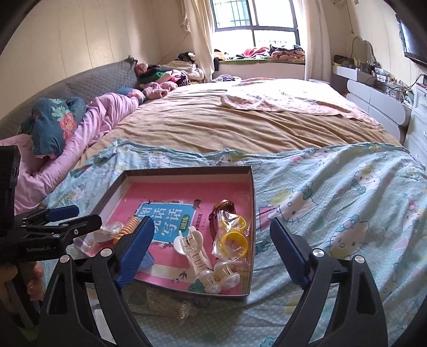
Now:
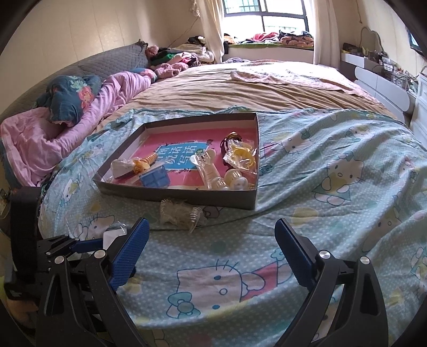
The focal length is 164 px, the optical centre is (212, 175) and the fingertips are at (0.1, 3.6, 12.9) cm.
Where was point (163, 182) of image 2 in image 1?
[147, 264]
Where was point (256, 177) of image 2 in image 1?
[250, 268]
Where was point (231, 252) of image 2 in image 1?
[221, 342]
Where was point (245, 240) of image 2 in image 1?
[235, 332]
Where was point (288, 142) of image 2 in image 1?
[287, 208]
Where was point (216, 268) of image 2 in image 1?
out of view
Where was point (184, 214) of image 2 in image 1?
[172, 305]
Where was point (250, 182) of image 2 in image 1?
[242, 277]
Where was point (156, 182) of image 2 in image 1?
[139, 265]
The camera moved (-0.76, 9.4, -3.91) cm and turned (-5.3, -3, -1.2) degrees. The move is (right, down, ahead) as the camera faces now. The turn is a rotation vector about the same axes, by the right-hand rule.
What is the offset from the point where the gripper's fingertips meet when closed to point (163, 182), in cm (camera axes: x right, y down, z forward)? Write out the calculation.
Match in image 1: (147, 264)
Lens distortion: too large to triangulate
Estimated depth ≈ 24.9 cm
Right of the camera = (x - centre x) · depth / focal length = (163 - 212) · 24.9 / 164 = -7.4 cm
Down from the camera = (y - centre y) · depth / focal length = (182 - 175) · 24.9 / 164 = 1.1 cm
From the fingertips = (right, down, depth) - fingertips = (-7.4, 1.1, 24.9) - (0.1, 3.6, 12.9) = (-7.5, -2.5, 12.0) cm
Between the fingers? no
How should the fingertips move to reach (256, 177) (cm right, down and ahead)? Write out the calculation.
Match in image 1: (250, 268)
Lens distortion: too large to triangulate
Estimated depth ≈ 19.8 cm
Right of the camera ≈ 5.5 cm
Down from the camera ≈ 0.2 cm
From the fingertips = (right, down, depth) - fingertips = (5.5, 0.2, 19.8) - (0.1, 3.6, 12.9) = (5.4, -3.4, 6.9) cm
Between the fingers? no
